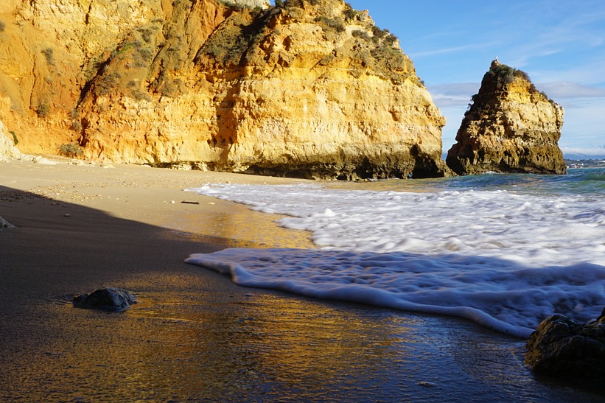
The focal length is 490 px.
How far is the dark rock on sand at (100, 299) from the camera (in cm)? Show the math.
Endpoints: (74, 295), (136, 302)
Real size ≈ 27.9 cm
Size in pixels = √((136 - 74)² + (302 - 295)²) = 62 px
Distance = focal length × real size / size in pixels = 490 × 27.9 / 62 = 220.5 cm
